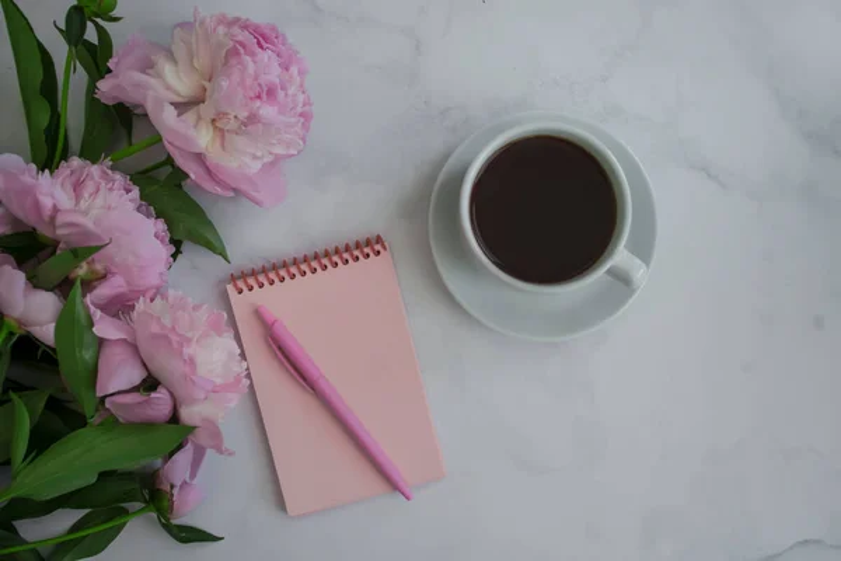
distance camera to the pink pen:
70.0 centimetres
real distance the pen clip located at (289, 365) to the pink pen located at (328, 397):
3.0 centimetres
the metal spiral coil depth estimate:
70.5 centimetres
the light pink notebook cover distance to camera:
70.9 centimetres
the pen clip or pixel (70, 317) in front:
Pixel (70, 317)
